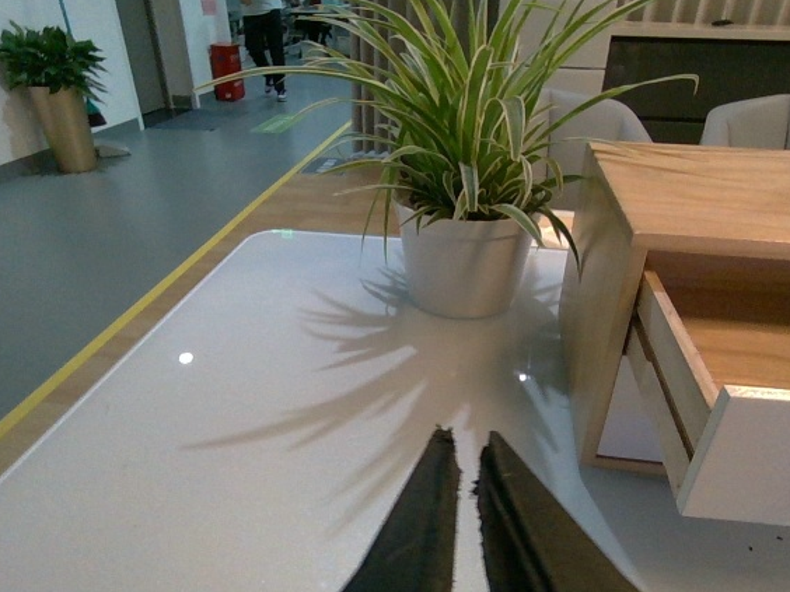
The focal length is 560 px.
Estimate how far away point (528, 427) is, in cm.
51.4
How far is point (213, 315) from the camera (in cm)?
67.8
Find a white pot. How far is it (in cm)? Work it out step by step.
Location: (464, 266)
Edge pixels: (404, 256), (521, 275)
Size in pixels = √((521 - 404)² + (275 - 256)²) = 119 px
Actual size ≈ 14.1 cm
Depth = focal length × actual size / size in pixels = 560 × 14.1 / 119 = 66.4 cm
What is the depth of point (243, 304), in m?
0.702
